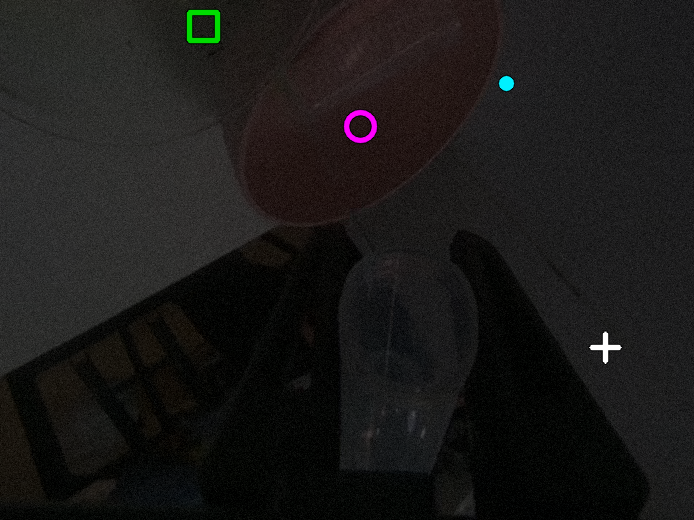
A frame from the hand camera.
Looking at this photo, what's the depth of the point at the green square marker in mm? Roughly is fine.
221 mm
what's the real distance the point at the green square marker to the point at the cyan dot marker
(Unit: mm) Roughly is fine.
214 mm
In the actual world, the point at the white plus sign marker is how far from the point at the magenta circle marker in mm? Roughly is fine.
272 mm
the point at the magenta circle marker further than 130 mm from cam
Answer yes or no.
yes
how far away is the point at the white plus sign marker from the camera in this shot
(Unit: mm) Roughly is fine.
381 mm
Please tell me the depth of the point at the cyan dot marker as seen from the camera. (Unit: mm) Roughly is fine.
332 mm
